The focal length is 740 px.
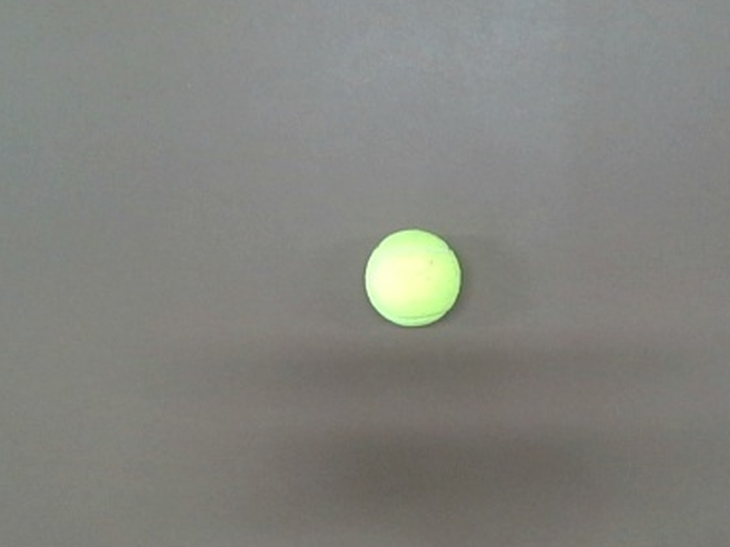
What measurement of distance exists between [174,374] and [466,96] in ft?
0.975

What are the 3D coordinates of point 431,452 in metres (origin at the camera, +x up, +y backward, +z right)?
(-0.135, -0.552, 0.051)

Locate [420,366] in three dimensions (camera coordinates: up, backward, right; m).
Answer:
(-0.069, -0.543, 0.042)

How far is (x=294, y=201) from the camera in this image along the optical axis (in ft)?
1.764

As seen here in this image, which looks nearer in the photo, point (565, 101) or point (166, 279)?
point (565, 101)

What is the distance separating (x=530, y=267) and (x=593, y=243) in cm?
4.8

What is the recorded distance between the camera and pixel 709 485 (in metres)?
0.527

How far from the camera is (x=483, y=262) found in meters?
0.526

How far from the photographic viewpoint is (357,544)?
57.0 centimetres

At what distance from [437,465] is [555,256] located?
18.1cm

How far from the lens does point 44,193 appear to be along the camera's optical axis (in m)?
0.560

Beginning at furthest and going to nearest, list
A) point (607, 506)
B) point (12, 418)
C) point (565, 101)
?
point (12, 418)
point (607, 506)
point (565, 101)

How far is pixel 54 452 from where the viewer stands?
0.590 m

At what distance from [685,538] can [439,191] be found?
321mm

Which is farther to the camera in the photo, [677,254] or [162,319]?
[162,319]

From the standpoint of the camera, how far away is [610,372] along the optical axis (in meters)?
0.525

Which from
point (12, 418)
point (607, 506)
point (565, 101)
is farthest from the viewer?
point (12, 418)

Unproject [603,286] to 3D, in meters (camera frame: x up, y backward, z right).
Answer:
(-0.009, -0.517, 0.171)

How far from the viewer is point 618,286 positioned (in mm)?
516

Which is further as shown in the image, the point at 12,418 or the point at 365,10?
the point at 12,418

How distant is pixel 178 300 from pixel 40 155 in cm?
14.3

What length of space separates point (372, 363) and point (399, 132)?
168mm

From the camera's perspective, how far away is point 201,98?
0.535m
